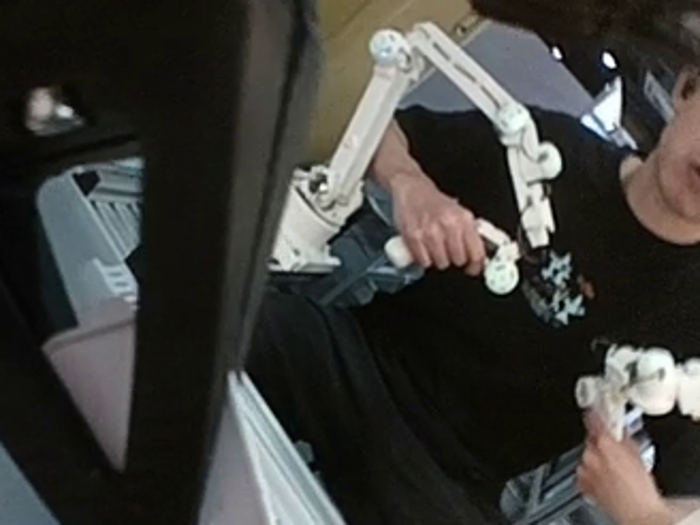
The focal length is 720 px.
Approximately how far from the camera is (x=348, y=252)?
1035mm

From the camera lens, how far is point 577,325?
0.934m

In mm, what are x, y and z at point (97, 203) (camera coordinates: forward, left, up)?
(681, 249, 61)

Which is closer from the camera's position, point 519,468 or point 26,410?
point 26,410

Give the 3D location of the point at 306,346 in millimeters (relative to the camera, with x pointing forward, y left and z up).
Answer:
(877, 54, -103)

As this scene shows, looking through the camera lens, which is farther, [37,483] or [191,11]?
[37,483]

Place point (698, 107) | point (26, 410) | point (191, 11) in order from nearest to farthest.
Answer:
point (191, 11) → point (26, 410) → point (698, 107)

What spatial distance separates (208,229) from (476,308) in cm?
92.7

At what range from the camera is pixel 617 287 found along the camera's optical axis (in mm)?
924

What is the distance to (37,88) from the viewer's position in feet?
0.224

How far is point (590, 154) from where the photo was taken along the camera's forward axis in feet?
3.231

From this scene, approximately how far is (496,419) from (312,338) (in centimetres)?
28.1

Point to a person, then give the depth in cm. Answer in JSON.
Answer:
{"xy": [551, 333], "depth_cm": 94.1}

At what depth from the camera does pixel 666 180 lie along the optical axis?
87.5cm

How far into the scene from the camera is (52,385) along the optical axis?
88 millimetres

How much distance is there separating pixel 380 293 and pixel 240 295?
3.202 feet

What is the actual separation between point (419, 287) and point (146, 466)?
953mm

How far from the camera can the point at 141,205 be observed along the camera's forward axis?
73 millimetres
